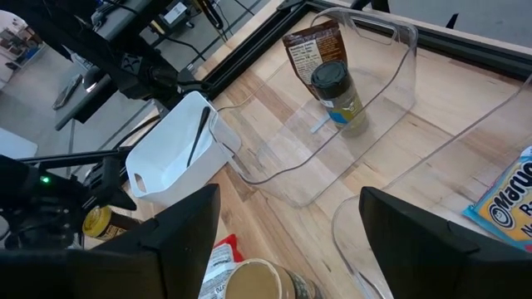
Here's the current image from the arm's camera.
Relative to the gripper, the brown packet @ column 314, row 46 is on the right.
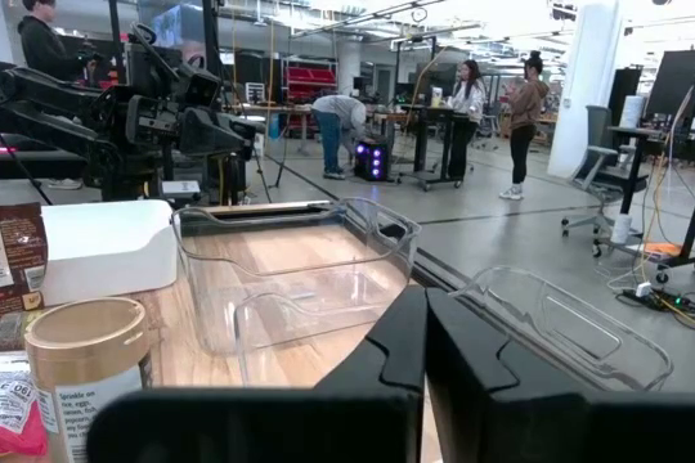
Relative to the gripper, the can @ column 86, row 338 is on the left.
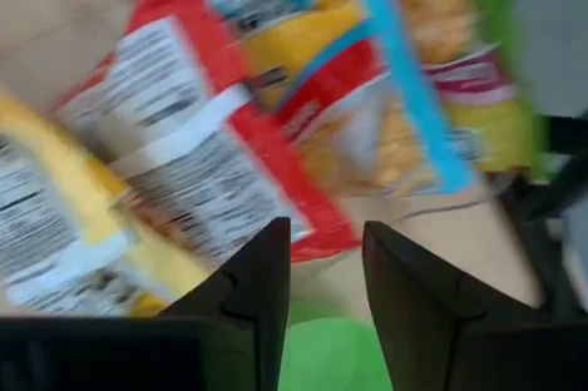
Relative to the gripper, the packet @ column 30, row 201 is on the left.
